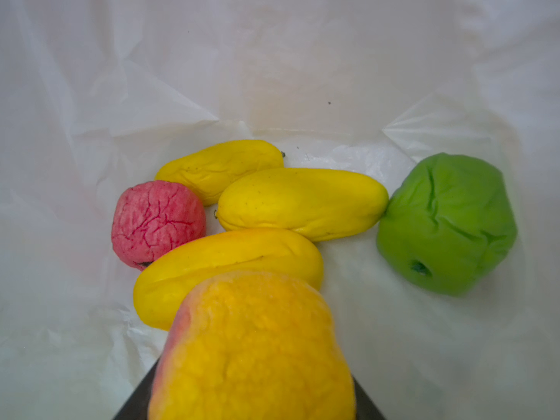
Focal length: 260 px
Is the spot at pixel 45,289 at less than 8.6 centimetres from the camera? Yes or no? No
Estimate how far from the lens the spot at pixel 481,380 is. Looks like 15.5 centimetres.
What's the camera depth reading for the spot at pixel 32,253? Estimated at 22.7 centimetres.
Find the distance between the spot at pixel 32,253 and the spot at pixel 481,380. 36.7 centimetres
If I'm looking through this camera, how far away is the spot at pixel 242,249? Somewhere near 16.0 centimetres.
What's the distance between the spot at pixel 242,249 and the spot at pixel 259,221? My estimate is 2.5 centimetres.
Please tell me whether the spot at pixel 470,226 or the spot at pixel 259,221 is farther from the camera. That would be the spot at pixel 259,221.
For this image, determine the depth of the spot at pixel 449,206. 15.2 centimetres from the camera.
